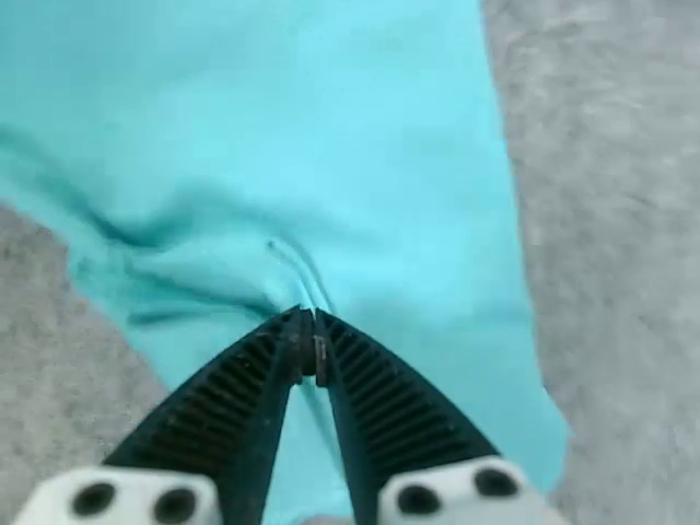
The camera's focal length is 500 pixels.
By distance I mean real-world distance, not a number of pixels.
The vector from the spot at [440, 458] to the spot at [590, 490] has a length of 18.1 cm.
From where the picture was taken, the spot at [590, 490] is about 22.2 cm away.
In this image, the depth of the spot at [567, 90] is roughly 14.4 cm.
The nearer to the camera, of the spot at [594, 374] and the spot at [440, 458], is the spot at [440, 458].
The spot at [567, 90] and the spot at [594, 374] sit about 11.0 cm from each other.
